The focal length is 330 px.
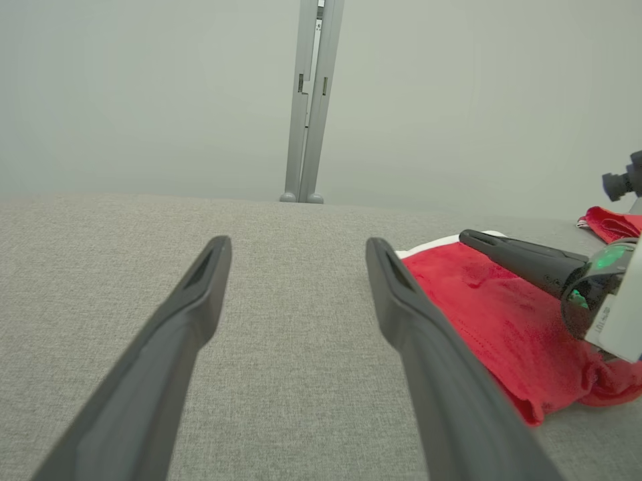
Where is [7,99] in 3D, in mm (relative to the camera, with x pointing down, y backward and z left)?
(-282, -559, 624)

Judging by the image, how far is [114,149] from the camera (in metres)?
0.654

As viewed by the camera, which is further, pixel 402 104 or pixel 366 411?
pixel 402 104

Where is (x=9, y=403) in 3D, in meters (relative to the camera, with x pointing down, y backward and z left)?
(0.099, -0.173, 0.186)

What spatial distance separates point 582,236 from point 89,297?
24.36 inches

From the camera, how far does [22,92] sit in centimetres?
55.9

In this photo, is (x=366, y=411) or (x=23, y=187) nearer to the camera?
(x=366, y=411)

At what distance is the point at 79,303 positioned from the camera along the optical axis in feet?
0.788

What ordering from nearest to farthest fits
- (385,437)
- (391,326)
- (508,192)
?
(391,326)
(385,437)
(508,192)

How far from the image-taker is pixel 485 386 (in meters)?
0.066

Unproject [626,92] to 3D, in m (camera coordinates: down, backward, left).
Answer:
(-0.346, -0.779, -0.714)

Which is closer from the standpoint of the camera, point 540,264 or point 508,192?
point 540,264

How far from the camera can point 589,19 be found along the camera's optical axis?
674mm

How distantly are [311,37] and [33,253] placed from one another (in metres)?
0.584

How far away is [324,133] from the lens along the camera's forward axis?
0.718 m

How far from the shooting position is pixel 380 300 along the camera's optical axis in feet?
0.310

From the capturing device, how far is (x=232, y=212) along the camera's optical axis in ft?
1.313

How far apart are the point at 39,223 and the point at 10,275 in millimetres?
97

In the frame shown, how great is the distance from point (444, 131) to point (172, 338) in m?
0.808

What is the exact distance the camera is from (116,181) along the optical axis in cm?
69.1

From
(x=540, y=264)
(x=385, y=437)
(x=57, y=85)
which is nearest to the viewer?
(x=385, y=437)

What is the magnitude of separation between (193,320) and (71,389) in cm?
18.5

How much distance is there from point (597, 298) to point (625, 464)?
0.361ft
